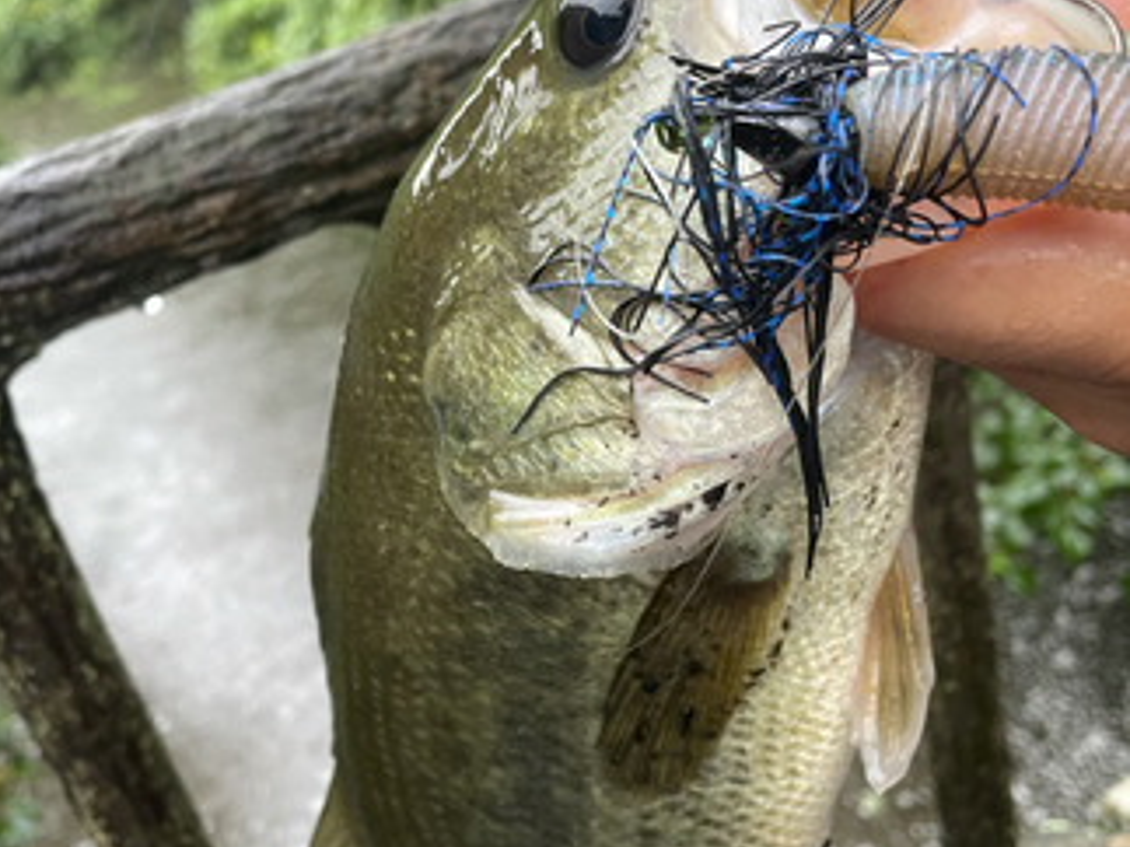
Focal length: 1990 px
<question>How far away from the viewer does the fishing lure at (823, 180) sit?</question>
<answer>25.4 cm</answer>
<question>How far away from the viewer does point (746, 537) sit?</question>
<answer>31.0 cm</answer>
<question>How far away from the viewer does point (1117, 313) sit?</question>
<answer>28.0 cm</answer>
